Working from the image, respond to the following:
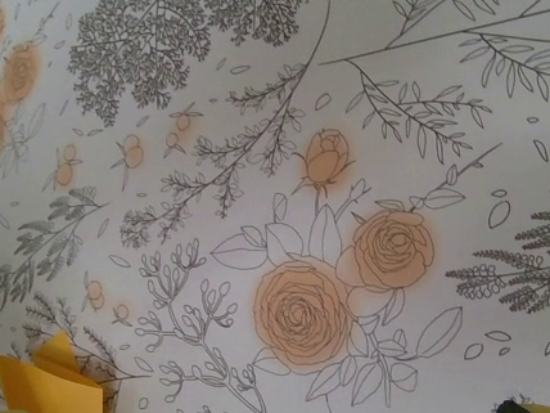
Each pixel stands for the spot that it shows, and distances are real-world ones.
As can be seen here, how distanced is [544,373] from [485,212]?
49mm

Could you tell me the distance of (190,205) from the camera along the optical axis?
208 mm

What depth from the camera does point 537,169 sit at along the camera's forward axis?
0.147 metres

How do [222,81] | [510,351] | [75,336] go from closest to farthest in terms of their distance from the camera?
[510,351] → [222,81] → [75,336]

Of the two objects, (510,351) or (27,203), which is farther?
(27,203)

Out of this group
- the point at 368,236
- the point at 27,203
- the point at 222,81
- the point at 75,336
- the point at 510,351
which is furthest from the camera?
the point at 27,203

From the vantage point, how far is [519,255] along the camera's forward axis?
148 mm

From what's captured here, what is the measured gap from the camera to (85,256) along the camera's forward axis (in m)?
0.238

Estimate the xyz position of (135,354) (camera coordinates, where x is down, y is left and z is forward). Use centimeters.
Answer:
(6.6, 6.2, 21.9)

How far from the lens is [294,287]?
18.3 cm

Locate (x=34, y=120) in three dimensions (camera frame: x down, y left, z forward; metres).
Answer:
(-0.045, 0.126, 0.261)

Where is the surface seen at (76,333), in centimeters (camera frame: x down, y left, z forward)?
(6.2, 9.7, 23.8)

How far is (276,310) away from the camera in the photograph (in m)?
0.186

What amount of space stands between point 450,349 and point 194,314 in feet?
0.329

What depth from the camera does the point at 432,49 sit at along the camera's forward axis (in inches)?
6.45

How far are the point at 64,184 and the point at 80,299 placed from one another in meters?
0.057

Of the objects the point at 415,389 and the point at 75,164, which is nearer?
the point at 415,389

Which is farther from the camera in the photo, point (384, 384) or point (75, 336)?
point (75, 336)

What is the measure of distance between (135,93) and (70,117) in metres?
0.044

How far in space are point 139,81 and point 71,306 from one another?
0.113 metres

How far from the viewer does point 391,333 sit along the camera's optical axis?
6.47 inches

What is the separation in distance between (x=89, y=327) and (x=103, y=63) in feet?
0.409

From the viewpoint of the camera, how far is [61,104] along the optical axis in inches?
9.87
